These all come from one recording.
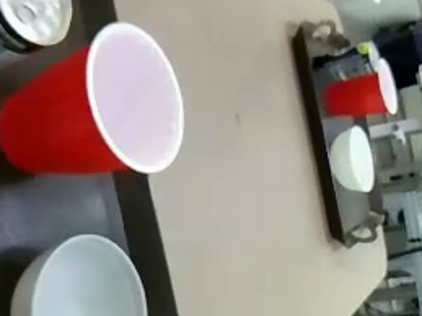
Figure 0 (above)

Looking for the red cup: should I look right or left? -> Left.
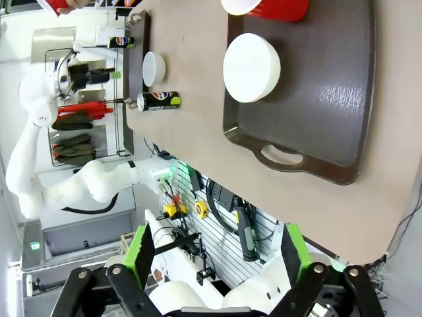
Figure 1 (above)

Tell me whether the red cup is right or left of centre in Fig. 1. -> Right.
